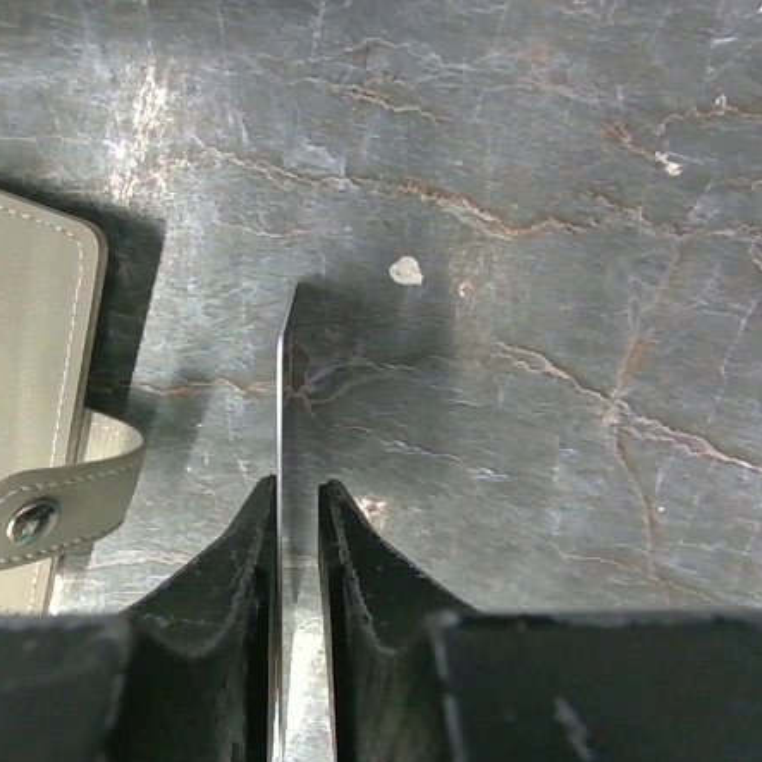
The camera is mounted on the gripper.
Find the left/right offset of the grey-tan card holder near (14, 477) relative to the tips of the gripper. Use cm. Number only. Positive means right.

-4.9

